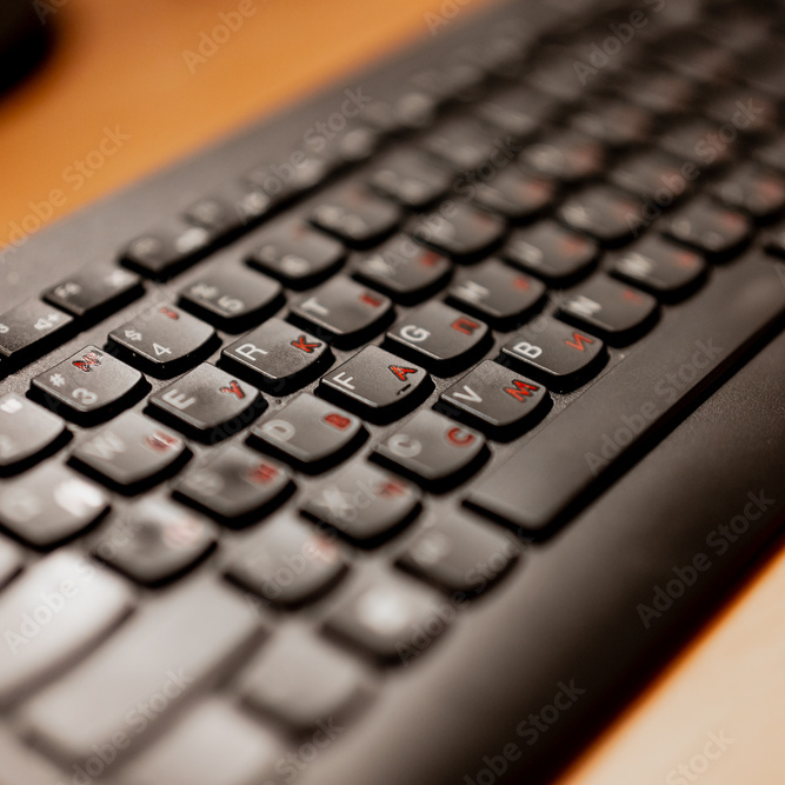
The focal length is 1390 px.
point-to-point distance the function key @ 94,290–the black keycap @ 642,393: 0.10 m
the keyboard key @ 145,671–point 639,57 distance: 0.20 m
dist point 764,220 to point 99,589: 0.15 m
